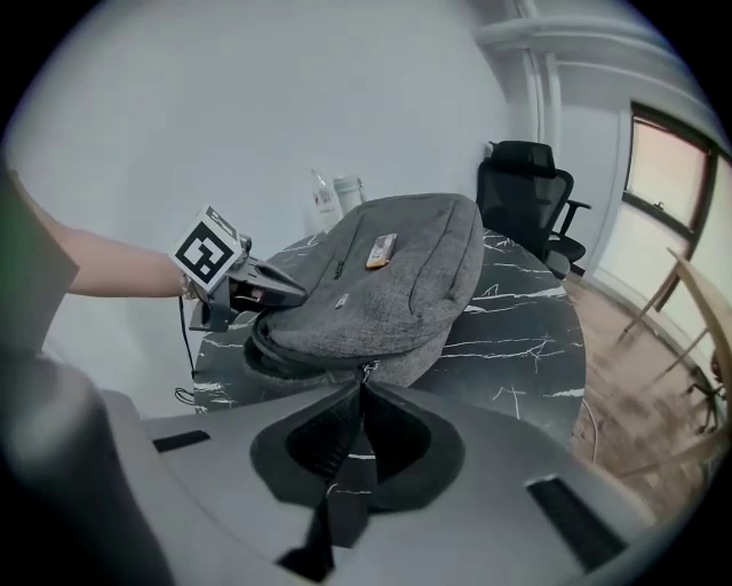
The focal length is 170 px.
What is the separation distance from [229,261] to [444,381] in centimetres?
27.1

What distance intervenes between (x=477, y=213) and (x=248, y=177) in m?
0.712

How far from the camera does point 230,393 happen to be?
0.629 ft

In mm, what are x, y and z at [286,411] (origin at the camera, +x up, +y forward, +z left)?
(-49, 60, 33)

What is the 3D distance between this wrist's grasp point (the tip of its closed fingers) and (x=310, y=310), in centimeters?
15.6

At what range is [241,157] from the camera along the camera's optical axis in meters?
0.429

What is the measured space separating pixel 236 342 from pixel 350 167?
2.533ft

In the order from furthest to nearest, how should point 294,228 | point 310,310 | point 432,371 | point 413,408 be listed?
point 294,228, point 310,310, point 432,371, point 413,408

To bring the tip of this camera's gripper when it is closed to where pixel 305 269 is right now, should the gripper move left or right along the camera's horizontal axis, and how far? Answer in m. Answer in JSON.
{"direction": "left", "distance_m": 0.106}

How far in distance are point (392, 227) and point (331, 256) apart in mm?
128

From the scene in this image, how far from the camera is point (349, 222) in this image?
14.15 inches

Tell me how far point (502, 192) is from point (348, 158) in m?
0.841

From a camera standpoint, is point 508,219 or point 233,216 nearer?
point 233,216

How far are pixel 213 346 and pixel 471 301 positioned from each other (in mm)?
479

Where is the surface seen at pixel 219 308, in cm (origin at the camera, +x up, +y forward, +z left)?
(-1.6, 17.3, 17.8)

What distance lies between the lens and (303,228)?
2.248 feet

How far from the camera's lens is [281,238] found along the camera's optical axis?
2.140 feet

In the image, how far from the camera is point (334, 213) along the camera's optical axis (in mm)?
538

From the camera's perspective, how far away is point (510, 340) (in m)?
0.183

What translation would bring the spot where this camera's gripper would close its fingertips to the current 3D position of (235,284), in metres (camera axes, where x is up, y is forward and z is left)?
(0.066, 0.070, 0.148)

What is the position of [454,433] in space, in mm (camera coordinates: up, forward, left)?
(-47, 46, -31)

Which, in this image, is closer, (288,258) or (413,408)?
(413,408)

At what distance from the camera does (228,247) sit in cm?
15.2

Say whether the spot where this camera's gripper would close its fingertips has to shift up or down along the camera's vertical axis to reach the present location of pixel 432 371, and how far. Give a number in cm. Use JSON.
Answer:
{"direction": "down", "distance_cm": 3.5}

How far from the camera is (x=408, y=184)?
837 millimetres

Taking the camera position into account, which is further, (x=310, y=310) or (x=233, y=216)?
(x=233, y=216)

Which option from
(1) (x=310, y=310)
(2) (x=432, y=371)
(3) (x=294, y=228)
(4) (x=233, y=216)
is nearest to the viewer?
(2) (x=432, y=371)
